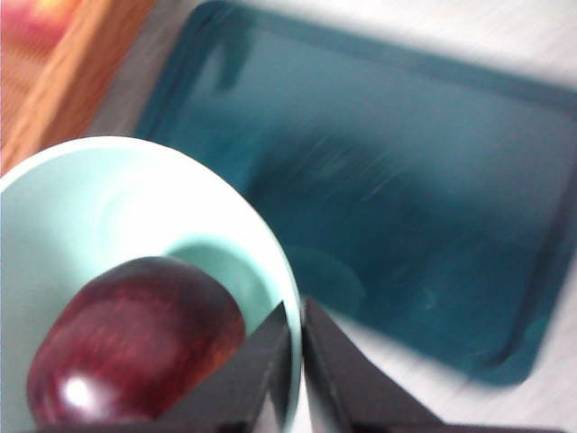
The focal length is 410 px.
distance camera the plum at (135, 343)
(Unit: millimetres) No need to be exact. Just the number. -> 111
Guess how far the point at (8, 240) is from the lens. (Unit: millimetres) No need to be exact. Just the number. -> 136
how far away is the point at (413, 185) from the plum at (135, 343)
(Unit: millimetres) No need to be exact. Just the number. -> 168
